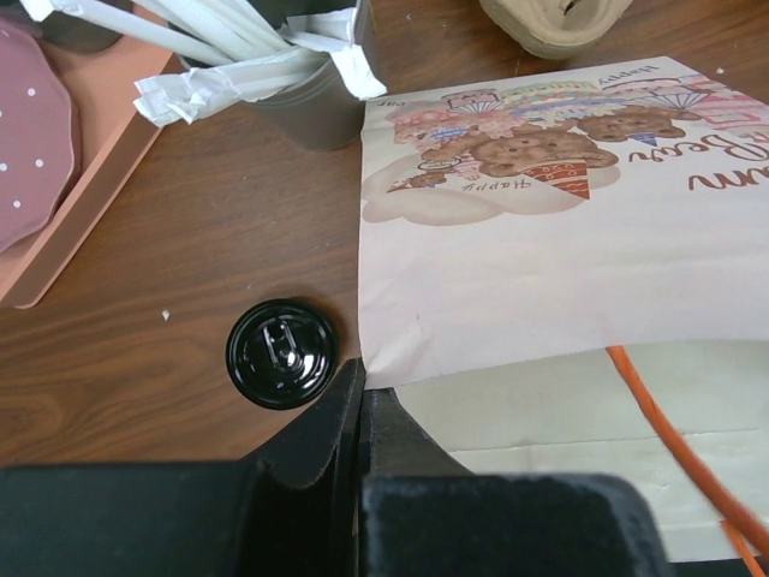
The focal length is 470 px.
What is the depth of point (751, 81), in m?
0.37
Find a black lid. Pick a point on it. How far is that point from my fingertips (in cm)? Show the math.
Where the fingertips would meet: pixel (366, 369), depth: about 14.8 cm
Black lid: pixel (284, 341), depth: about 39.3 cm
Ahead = object depth - fingertip depth = 39.3 - 14.8 = 24.5 cm
Right of the fingertips: about -8.3 cm
Down from the fingertips: about 1.7 cm
Total distance = sqrt(ahead^2 + right^2 + down^2) = sqrt(24.5^2 + (-8.3)^2 + 1.7^2) = 25.9 cm
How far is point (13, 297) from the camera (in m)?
0.40
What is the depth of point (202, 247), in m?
0.41
